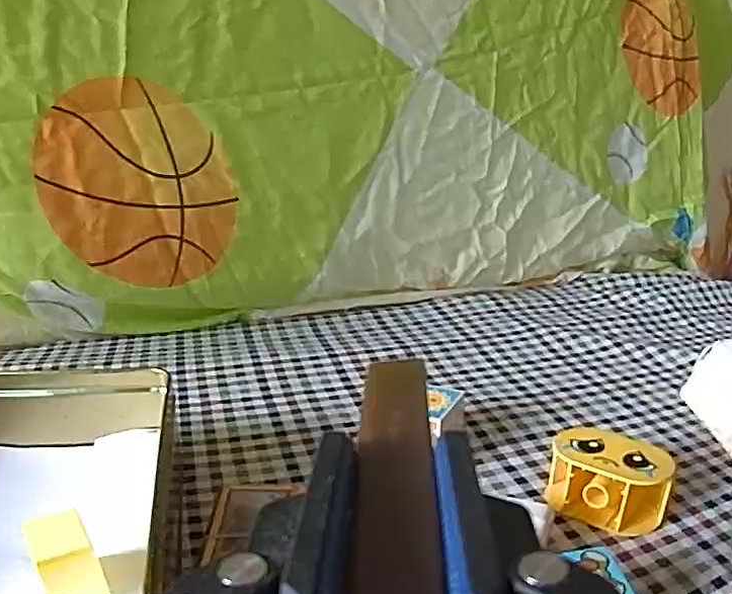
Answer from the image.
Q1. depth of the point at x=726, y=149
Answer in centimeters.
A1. I'd estimate 70.4 centimeters.

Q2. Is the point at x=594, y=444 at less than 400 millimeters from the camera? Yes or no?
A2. yes

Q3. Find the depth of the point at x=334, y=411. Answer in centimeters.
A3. The camera is 38.0 centimeters from the point at x=334, y=411.

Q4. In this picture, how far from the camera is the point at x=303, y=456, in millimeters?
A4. The depth is 332 millimeters.

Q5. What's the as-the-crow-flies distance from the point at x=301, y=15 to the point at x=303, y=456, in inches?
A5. It's about 12.7 inches.

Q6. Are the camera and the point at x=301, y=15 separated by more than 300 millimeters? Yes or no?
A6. yes

